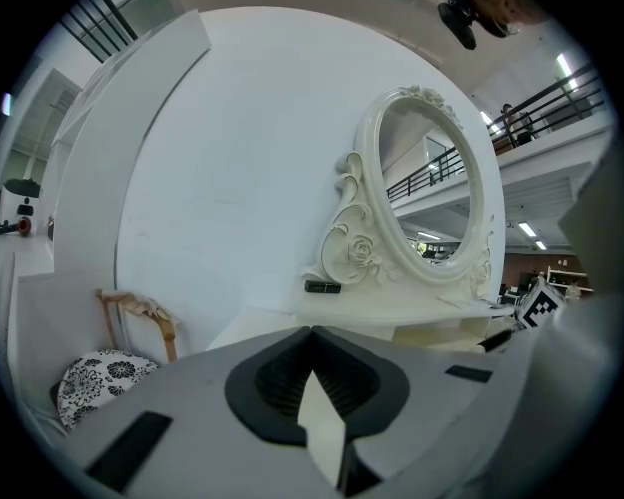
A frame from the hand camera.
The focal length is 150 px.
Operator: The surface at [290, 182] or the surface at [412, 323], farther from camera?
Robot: The surface at [290, 182] lies farther out.
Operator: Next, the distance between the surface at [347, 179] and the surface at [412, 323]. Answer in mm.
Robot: 316 mm
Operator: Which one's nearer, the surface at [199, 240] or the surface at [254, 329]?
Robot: Pretty sure it's the surface at [254, 329].
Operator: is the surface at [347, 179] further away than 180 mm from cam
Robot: yes
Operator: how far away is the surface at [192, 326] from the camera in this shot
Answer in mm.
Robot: Its depth is about 333 mm.
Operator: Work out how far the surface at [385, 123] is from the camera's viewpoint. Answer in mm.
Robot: 342 mm or so.
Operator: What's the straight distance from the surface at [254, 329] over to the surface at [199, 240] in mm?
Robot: Roughly 253 mm.
